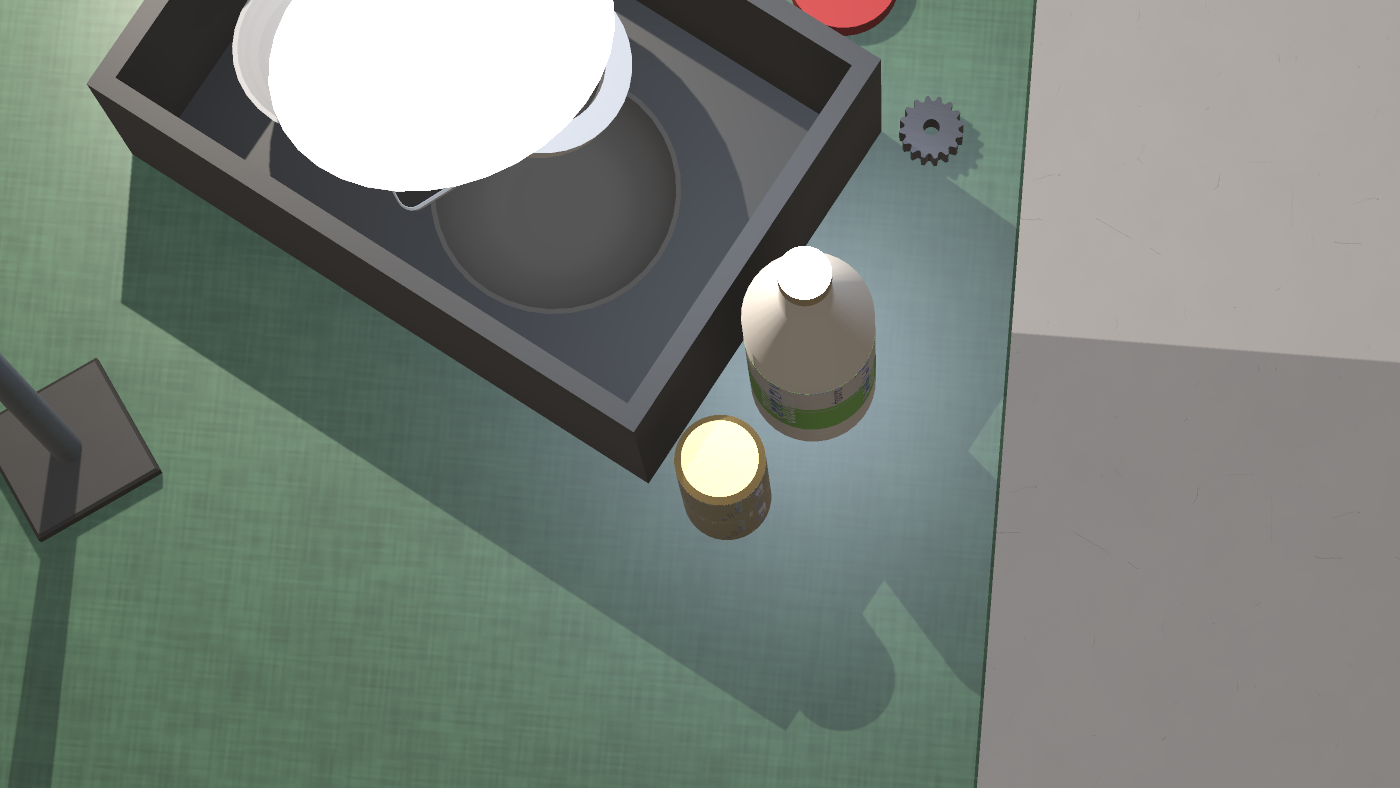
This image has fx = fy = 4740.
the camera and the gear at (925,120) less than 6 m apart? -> Yes
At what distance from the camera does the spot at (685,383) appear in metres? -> The spot at (685,383) sits 2.77 m from the camera.
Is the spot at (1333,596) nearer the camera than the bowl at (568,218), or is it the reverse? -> The nearer to the camera, of the spot at (1333,596) and the bowl at (568,218), is the bowl at (568,218).
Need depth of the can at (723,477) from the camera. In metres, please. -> From where the picture was taken, the can at (723,477) is about 2.73 m away.
